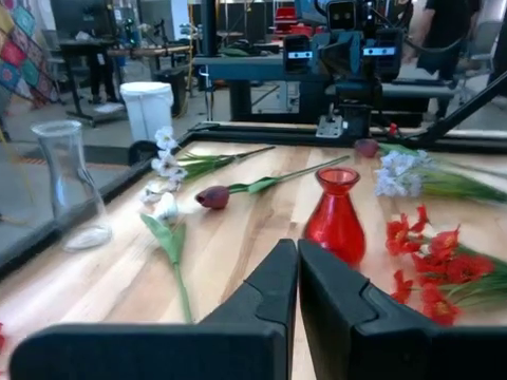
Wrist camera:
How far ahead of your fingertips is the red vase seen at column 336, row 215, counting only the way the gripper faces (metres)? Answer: 0.211 m
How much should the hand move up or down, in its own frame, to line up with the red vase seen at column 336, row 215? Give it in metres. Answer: 0.080 m down
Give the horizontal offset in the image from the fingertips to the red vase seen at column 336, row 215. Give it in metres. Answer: 0.058 m right
